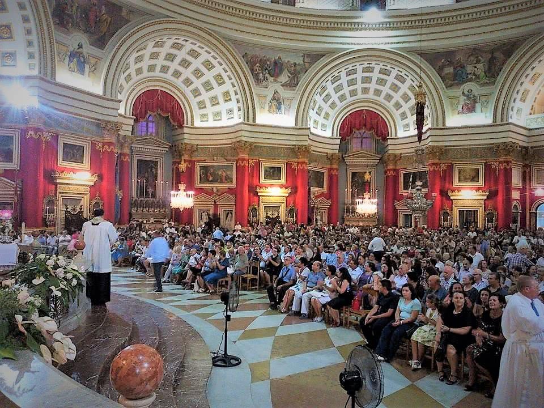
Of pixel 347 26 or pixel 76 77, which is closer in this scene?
pixel 76 77

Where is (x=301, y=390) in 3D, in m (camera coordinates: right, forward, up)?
(0.37, 5.47, -2.34)

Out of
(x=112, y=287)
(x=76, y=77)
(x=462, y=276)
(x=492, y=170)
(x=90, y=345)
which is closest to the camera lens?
(x=90, y=345)

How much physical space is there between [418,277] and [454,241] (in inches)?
394

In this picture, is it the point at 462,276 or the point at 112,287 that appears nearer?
the point at 462,276

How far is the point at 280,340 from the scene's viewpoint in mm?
7523

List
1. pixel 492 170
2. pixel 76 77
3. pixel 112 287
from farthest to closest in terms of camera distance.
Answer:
1. pixel 492 170
2. pixel 76 77
3. pixel 112 287

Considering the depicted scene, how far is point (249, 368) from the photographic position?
6.15 metres

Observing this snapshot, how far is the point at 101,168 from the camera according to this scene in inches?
800

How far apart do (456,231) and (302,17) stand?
1477cm

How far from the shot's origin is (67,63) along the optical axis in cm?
1873

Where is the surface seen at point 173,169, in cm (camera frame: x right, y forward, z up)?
(-625, 2772, 218)

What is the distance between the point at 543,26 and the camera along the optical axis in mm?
22297

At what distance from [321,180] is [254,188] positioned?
547 centimetres

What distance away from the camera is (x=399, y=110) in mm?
29969

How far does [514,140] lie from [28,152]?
24822 mm

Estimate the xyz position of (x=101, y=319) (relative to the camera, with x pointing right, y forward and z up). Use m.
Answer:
(-2.59, 6.60, -1.75)

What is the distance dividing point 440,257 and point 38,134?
15733mm

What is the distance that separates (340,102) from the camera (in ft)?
99.5

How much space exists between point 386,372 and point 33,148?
1667cm

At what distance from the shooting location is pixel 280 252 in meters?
13.3

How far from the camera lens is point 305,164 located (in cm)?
2717

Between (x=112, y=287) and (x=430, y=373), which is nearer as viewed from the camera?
(x=430, y=373)
